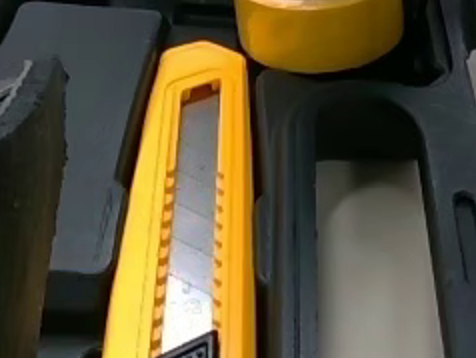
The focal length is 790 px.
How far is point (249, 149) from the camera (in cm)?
18.4
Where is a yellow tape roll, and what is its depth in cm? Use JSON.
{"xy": [301, 25], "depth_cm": 19.0}
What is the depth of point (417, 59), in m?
0.203
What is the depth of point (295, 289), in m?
0.153
